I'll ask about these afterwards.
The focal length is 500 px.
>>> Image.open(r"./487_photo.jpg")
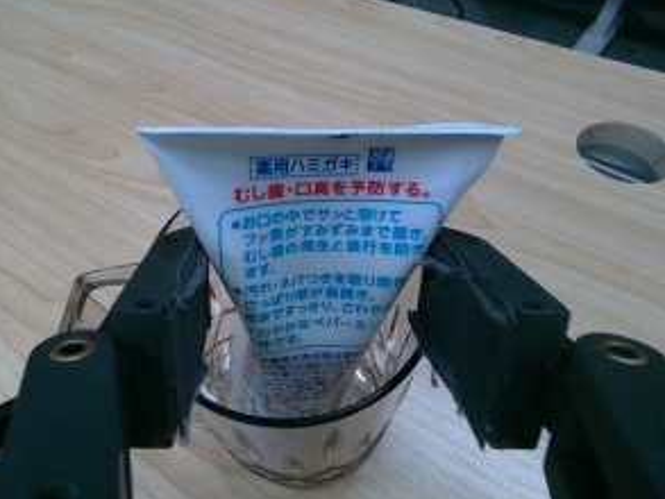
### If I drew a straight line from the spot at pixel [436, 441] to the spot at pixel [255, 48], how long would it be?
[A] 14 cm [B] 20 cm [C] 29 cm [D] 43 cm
C

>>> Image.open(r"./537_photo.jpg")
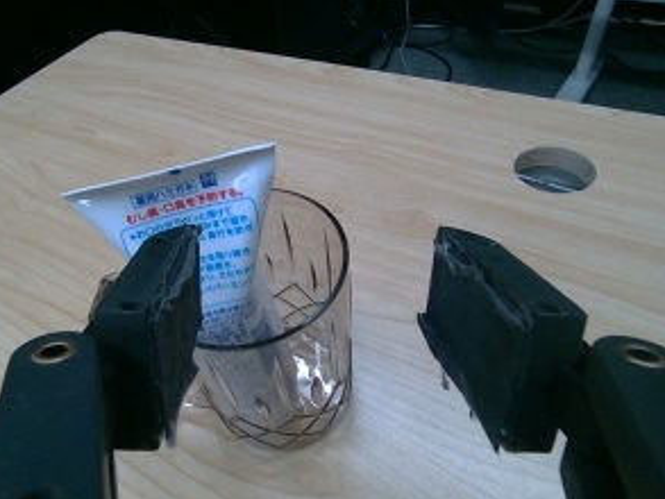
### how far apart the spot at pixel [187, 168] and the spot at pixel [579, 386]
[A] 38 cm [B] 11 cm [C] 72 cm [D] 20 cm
B

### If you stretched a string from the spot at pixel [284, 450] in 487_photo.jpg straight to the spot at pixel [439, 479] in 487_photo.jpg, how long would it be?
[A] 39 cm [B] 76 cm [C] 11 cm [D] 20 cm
C

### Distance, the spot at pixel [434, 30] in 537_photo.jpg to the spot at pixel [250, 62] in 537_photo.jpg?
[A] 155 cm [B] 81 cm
A

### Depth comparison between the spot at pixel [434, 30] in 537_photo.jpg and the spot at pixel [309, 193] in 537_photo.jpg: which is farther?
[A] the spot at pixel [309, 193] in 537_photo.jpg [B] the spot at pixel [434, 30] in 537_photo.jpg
B

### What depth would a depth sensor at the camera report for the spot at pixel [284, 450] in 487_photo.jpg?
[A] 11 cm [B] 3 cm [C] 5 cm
A

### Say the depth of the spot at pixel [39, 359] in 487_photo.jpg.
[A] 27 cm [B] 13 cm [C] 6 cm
C

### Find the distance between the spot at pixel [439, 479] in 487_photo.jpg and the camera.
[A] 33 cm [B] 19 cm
B

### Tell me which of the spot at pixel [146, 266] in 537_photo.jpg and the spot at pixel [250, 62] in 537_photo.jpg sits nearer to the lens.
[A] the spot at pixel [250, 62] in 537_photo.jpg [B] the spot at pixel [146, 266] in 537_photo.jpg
B

